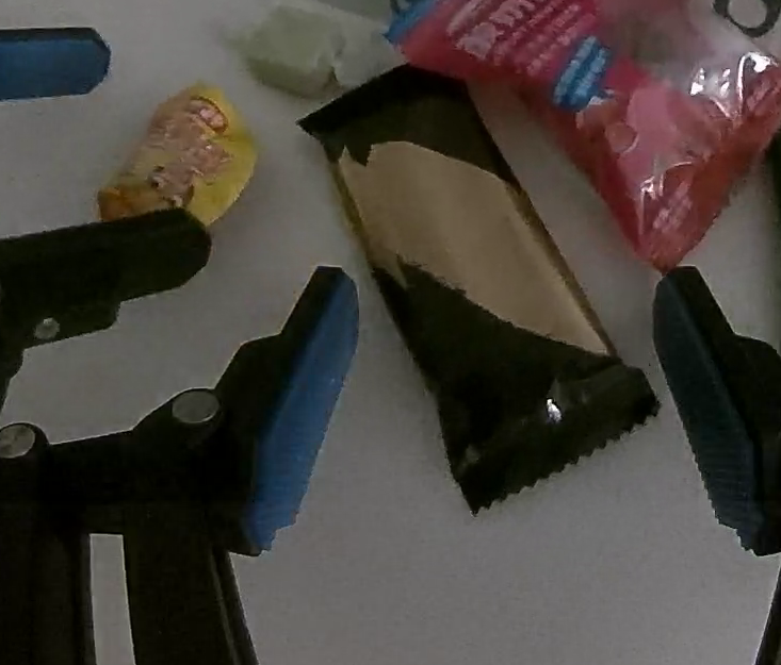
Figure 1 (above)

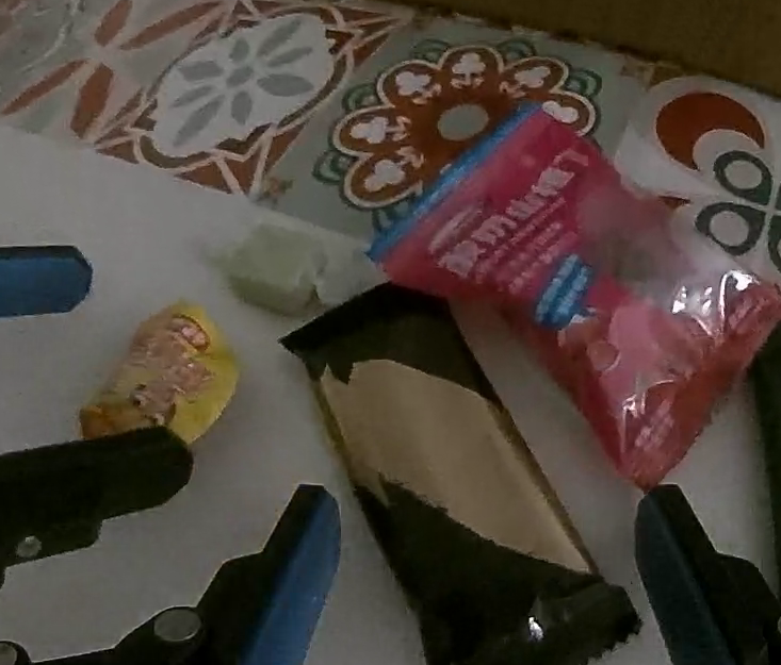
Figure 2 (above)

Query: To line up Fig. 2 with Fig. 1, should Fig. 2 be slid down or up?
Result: Up
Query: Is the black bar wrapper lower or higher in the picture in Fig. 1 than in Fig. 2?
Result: Higher
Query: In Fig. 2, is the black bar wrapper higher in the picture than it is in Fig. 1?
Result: No
